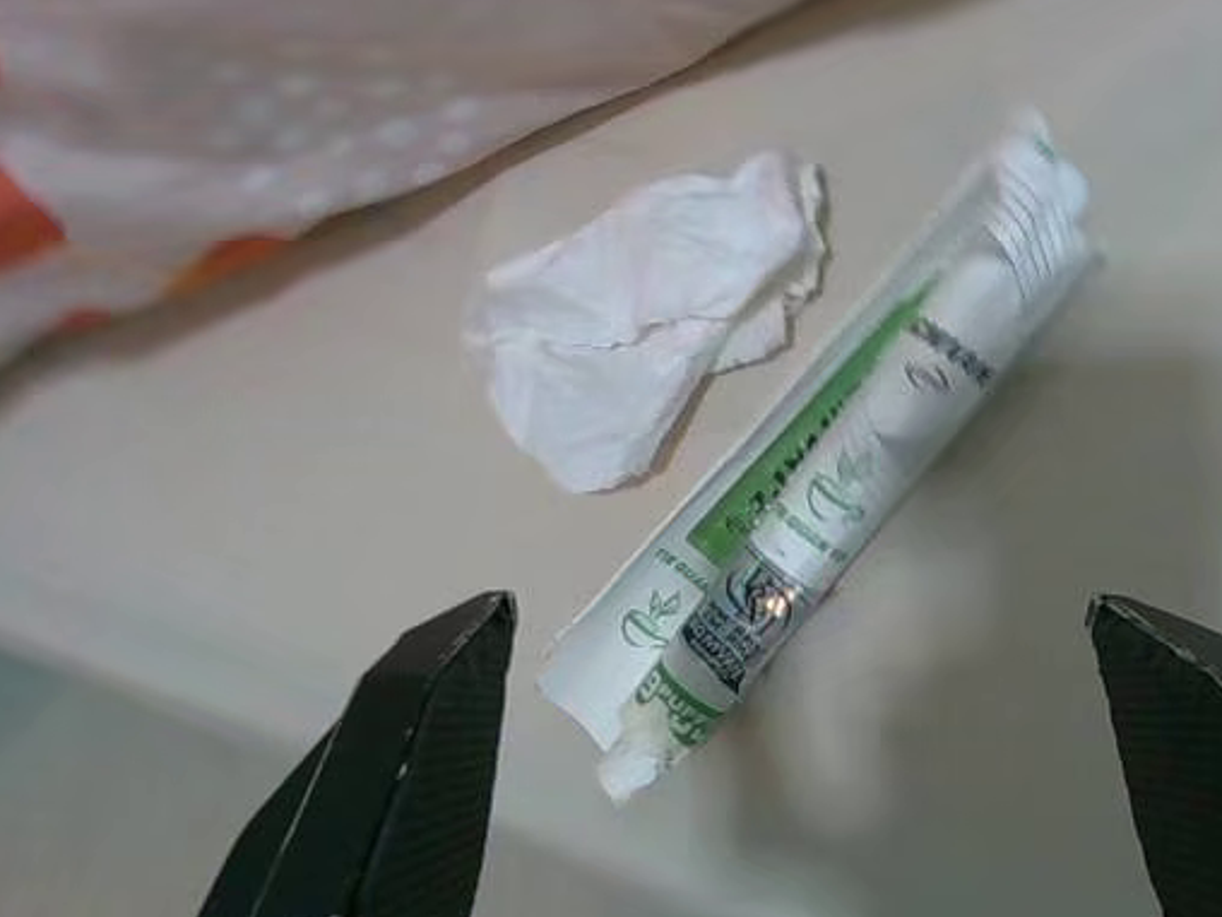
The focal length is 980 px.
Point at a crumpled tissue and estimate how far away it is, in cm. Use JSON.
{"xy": [641, 318], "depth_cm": 20.4}
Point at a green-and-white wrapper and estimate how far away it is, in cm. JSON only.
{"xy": [835, 453], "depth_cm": 16.9}
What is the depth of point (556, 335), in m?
0.213
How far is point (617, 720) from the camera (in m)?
0.171
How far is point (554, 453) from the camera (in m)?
0.211
